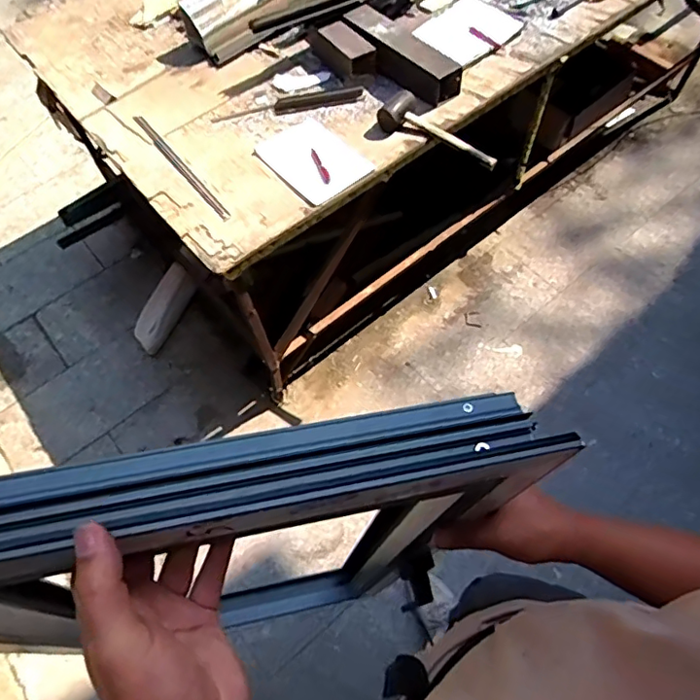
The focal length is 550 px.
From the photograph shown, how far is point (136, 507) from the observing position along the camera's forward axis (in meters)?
0.345

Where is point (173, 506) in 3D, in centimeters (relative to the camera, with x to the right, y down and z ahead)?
(-11.4, 10.1, 35.3)

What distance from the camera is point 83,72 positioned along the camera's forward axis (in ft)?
4.891

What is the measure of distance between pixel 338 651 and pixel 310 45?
65.13 inches

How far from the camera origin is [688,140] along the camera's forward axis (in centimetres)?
238.3

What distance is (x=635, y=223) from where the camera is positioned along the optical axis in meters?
2.118

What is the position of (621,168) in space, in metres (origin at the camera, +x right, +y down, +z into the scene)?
(1.113, -0.743, 2.244)

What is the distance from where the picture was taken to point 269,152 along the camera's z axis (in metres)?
1.298

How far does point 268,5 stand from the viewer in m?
1.527

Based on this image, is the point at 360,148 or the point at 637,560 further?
the point at 360,148

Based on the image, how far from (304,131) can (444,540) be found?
3.604ft

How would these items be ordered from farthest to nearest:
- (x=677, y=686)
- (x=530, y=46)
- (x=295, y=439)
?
(x=530, y=46) > (x=295, y=439) > (x=677, y=686)

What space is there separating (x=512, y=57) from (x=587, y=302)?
0.855 metres

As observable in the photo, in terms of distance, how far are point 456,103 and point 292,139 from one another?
16.47 inches

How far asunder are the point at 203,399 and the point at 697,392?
1611mm

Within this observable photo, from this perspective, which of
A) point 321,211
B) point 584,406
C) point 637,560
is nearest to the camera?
point 637,560

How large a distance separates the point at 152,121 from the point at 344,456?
50.42 inches

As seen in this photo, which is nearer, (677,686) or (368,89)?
(677,686)

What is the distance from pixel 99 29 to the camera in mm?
1587

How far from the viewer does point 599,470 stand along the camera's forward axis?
1.623 metres

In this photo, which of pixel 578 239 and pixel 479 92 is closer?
pixel 479 92

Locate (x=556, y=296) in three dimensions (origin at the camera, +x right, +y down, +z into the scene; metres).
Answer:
(0.730, -0.191, 1.935)

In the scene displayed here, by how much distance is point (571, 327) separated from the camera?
1878mm
